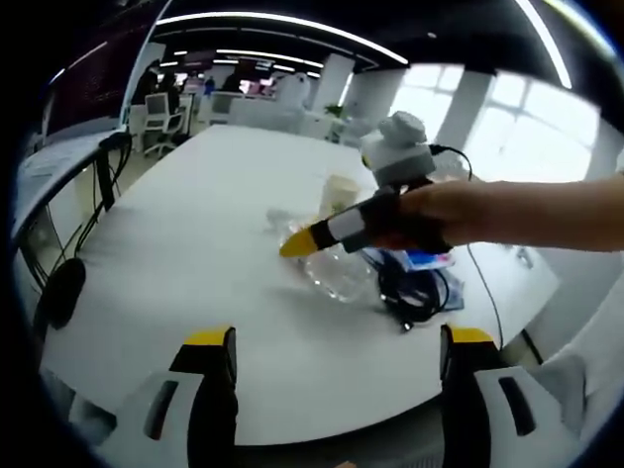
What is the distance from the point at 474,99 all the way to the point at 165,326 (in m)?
3.681

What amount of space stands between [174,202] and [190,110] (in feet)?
11.593

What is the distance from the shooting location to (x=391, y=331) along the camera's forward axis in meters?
0.228

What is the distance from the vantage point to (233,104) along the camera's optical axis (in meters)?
0.950

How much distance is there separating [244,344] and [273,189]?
1.135 ft

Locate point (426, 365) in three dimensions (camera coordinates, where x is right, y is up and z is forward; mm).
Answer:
(136, -161, 191)

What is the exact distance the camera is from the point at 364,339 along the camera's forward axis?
212 millimetres

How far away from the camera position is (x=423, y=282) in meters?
0.298

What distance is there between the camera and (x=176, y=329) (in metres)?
0.164

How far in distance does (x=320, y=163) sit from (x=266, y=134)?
1.333 ft

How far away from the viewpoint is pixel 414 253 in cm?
31.4

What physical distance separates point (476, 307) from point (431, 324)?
15.3cm

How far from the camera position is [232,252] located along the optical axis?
273 mm

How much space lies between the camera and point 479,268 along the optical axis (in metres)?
0.422

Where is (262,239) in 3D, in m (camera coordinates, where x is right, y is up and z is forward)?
(-0.074, -0.009, 0.312)

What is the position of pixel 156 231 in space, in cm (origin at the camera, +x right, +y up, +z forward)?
(-24.2, 0.7, 25.9)

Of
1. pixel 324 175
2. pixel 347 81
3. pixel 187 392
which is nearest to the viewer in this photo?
pixel 187 392

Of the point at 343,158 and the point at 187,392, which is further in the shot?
the point at 343,158

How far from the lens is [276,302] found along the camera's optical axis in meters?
0.230

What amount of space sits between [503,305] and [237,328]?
54.3 cm

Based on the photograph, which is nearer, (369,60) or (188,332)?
(188,332)

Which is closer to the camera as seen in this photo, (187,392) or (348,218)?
(187,392)

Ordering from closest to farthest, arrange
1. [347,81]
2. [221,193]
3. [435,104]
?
[221,193], [435,104], [347,81]
